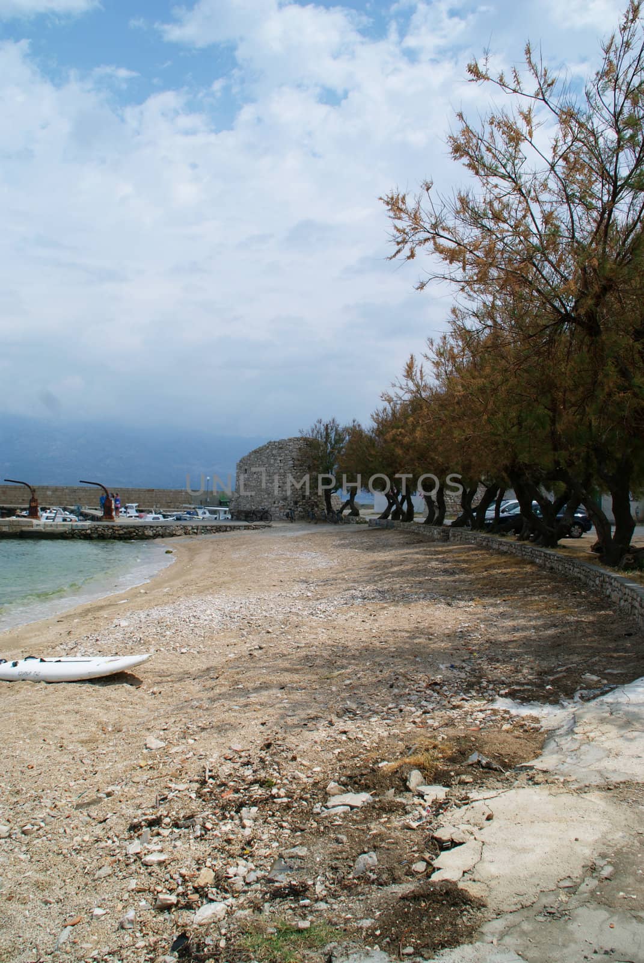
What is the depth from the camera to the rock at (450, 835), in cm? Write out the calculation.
Edge pixels: (432, 838), (474, 831)
True span across the view ≈ 21.3 cm
Span in pixels = √((474 - 432)² + (838 - 831)²) = 43 px
Focal length ≈ 670 px
Depth = focal length × true span / span in pixels = 670 × 21.3 / 43 = 331.9 cm
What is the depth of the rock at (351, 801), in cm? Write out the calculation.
Edge pixels: (327, 801), (372, 800)
True span across the view ≈ 27.5 cm
Span in pixels = √((372 - 327)² + (801 - 800)²) = 45 px
Depth = focal length × true span / span in pixels = 670 × 27.5 / 45 = 409.4 cm
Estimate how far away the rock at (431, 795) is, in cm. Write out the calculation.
Edge pixels: (414, 792), (448, 791)
True span across the view ≈ 20.5 cm
Span in pixels = √((448 - 414)² + (792 - 791)²) = 34 px
Depth = focal length × true span / span in pixels = 670 × 20.5 / 34 = 404.0 cm
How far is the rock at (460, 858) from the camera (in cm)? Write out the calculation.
Edge pixels: (431, 875), (481, 854)
True span across the view ≈ 25.4 cm
Span in pixels = √((481 - 431)² + (875 - 854)²) = 54 px
Depth = focal length × true span / span in pixels = 670 × 25.4 / 54 = 315.1 cm
